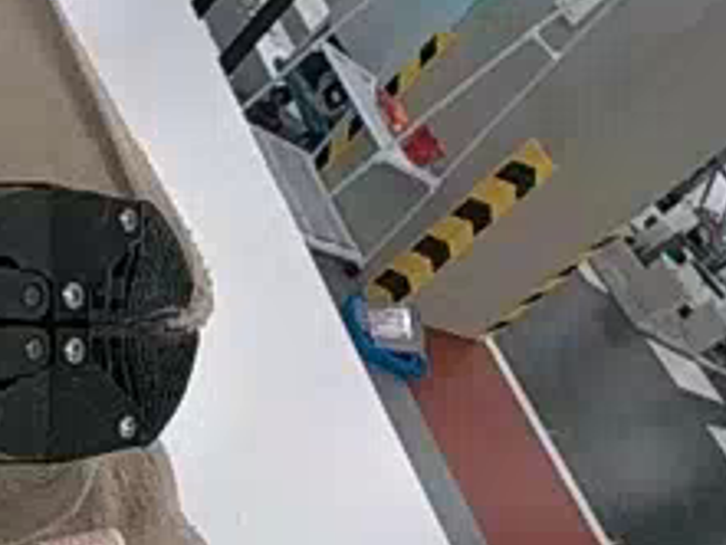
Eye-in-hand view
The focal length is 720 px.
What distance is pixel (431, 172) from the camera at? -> About 2.37 m.
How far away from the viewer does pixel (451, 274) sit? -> About 2.54 m.
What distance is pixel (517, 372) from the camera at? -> About 3.32 m.
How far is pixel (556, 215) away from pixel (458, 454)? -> About 0.91 m.
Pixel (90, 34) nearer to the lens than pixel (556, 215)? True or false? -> True.
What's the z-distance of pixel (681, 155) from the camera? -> About 2.51 m.
